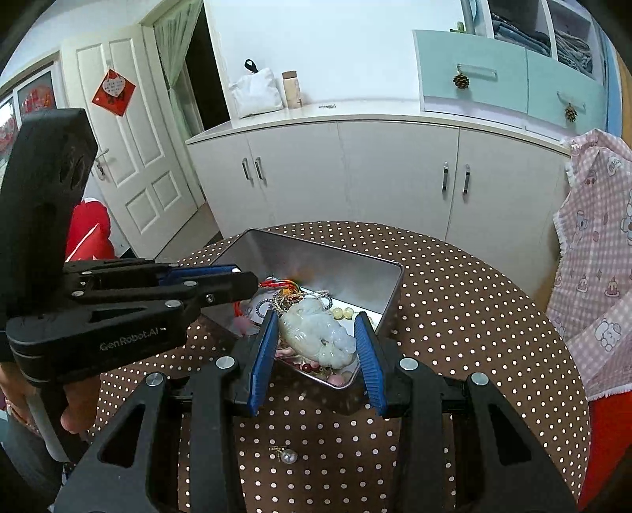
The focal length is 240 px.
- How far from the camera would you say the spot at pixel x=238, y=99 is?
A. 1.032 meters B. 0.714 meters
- A
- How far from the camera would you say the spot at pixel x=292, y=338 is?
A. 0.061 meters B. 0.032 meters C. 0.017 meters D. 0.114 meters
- D
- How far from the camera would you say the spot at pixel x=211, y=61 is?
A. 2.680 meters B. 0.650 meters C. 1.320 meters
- C
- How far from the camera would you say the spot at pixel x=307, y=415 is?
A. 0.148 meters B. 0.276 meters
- A
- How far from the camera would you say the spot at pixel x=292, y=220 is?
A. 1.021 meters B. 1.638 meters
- A
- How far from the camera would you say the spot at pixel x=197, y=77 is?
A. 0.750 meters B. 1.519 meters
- B
